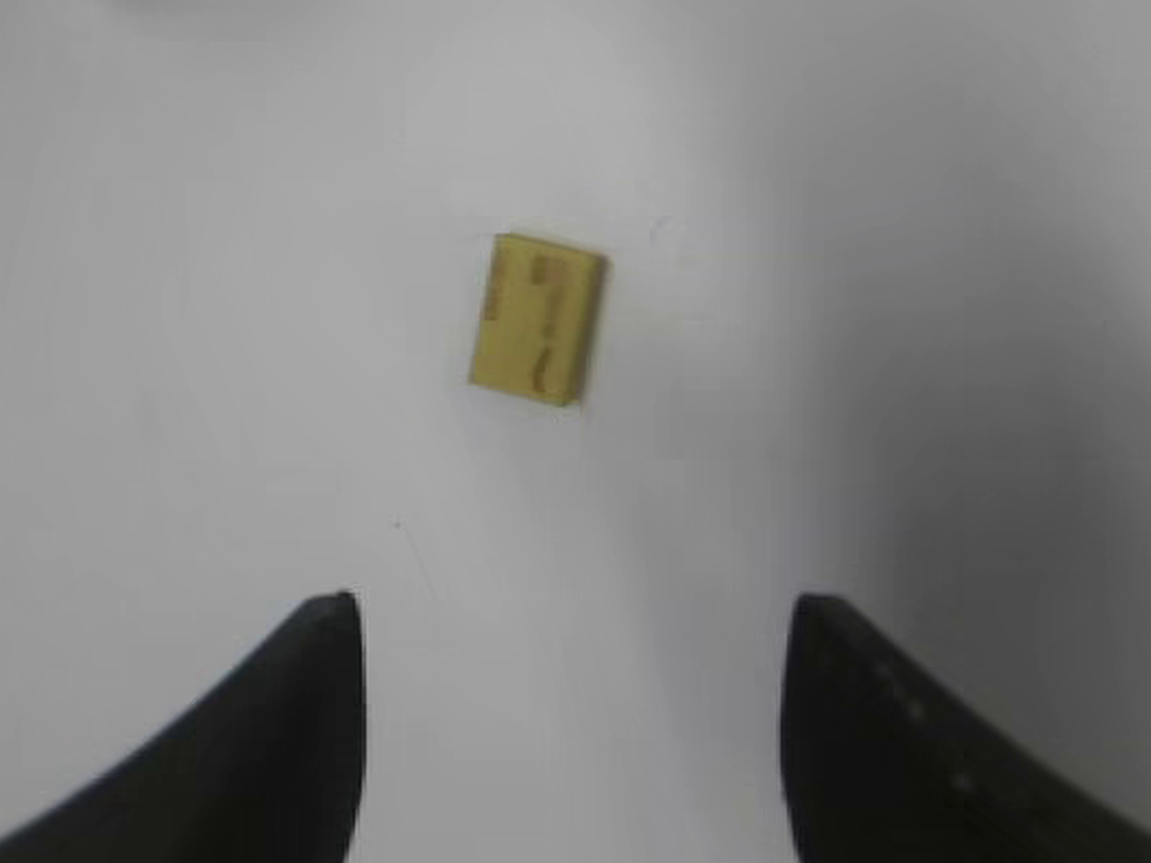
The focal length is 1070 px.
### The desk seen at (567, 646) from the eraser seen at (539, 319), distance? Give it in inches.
2.8

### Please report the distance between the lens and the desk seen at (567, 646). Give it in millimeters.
230

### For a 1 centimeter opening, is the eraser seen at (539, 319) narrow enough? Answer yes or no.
no

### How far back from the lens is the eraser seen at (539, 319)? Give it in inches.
8.4

